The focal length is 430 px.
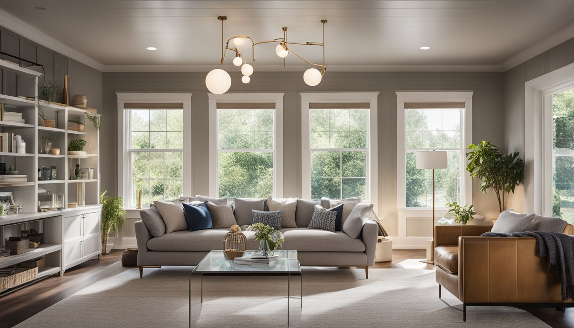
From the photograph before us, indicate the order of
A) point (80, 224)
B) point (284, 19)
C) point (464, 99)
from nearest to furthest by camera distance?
point (284, 19), point (80, 224), point (464, 99)

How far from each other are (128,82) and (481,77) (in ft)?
18.5

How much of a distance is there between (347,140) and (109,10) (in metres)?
3.95

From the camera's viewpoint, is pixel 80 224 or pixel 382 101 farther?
pixel 382 101

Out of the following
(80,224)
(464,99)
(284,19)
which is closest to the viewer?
(284,19)

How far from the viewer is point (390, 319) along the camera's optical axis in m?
3.59

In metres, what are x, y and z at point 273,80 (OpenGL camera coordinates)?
(-0.22, 1.32, -6.88)

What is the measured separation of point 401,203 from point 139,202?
13.6 ft

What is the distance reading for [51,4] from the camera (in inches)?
166

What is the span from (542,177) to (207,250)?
4.56 m

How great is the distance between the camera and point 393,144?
6.85m

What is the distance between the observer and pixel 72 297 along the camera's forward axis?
4219 mm

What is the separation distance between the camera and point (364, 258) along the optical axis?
4996 millimetres

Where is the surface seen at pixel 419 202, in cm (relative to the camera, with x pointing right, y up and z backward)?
(211, -61, -690)

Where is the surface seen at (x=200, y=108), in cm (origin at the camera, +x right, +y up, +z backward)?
(-138, 89, -691)

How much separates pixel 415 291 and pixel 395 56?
11.2 ft

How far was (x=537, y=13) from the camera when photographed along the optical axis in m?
4.50

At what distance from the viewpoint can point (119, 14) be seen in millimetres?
4523

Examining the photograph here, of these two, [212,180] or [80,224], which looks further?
[212,180]

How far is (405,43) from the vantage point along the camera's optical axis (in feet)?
18.4

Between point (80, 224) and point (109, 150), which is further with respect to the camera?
point (109, 150)

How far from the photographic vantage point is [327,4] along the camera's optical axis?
426cm

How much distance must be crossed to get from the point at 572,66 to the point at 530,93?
104 centimetres
